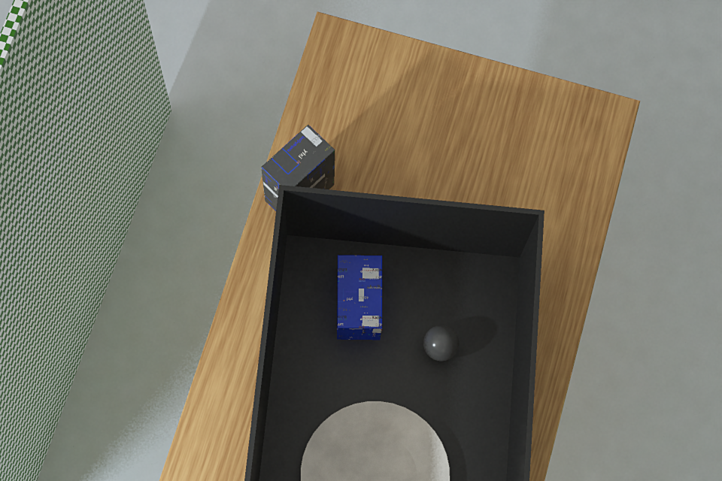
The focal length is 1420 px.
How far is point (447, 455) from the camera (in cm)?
223.0
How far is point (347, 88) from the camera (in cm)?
242.2
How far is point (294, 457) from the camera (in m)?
2.223
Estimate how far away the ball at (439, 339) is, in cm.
223.1
